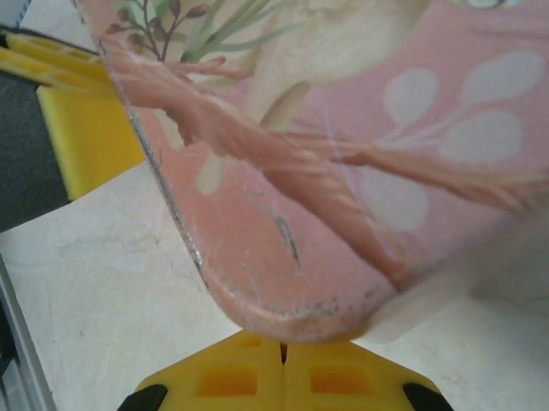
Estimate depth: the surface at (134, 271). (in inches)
The surface at (134, 271) lies at roughly 10.1 in from the camera.
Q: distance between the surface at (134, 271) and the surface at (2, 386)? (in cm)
Straight-line distance, the surface at (134, 271) to the surface at (2, 386): 19.2 cm.
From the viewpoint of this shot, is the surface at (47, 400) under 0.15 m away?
No.
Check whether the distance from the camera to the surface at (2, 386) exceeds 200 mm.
Yes.
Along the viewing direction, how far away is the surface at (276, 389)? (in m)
In this image, the depth of the surface at (276, 389) is roughly 0.063 m.
